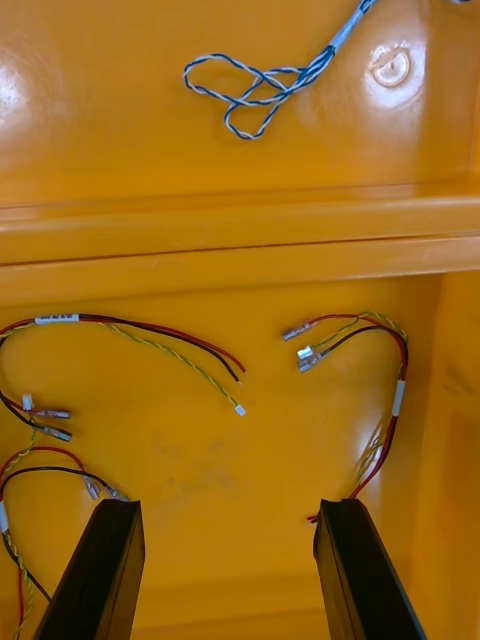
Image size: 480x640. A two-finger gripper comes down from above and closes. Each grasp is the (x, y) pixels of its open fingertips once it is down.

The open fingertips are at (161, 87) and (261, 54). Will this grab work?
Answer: No

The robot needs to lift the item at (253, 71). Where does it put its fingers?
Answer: [[212, 21], [219, 104]]

